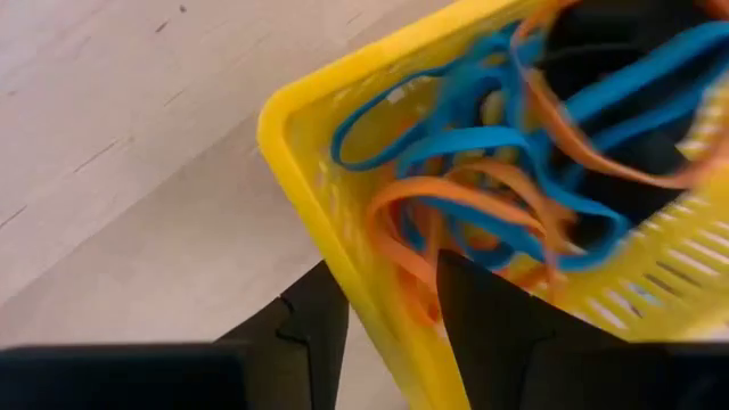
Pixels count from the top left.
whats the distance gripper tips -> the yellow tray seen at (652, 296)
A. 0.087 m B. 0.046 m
A
